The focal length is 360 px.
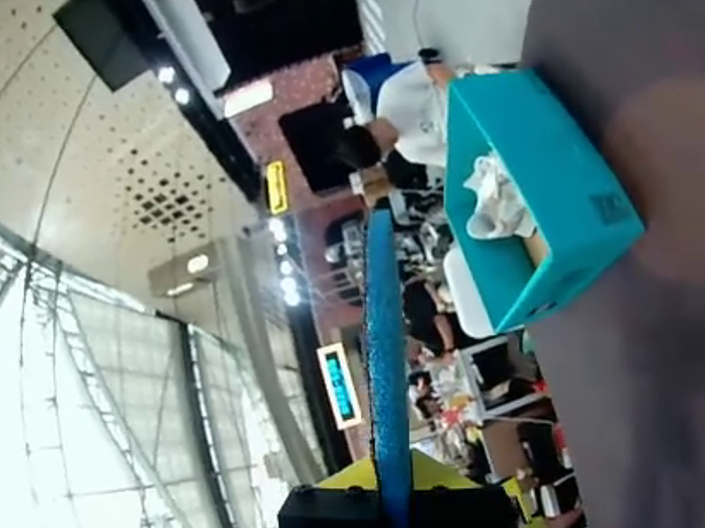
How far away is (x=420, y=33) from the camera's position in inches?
119.71

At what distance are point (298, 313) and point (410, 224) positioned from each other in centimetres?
412.9

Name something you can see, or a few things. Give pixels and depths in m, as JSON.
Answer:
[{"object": "thin insole", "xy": [386, 358], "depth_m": 0.085}]

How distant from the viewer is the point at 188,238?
6.841m

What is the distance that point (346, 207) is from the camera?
23.034 ft

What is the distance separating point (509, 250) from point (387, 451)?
28.07 inches

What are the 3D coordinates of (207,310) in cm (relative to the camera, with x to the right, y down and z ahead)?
(-292.9, 83.9, 682.3)

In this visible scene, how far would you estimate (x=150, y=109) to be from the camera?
560.0 centimetres

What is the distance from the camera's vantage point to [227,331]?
6863mm

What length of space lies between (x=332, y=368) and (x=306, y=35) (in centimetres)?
654.9

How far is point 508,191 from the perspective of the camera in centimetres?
53.0

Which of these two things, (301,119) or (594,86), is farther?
(301,119)

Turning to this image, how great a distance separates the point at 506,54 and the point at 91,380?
648.7cm

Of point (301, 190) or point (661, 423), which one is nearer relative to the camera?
point (661, 423)

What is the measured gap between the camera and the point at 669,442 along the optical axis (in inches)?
12.00

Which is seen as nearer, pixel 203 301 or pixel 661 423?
pixel 661 423

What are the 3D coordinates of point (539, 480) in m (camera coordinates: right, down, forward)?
(1.314, 1.527, 1.993)

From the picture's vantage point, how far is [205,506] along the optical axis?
4.825m
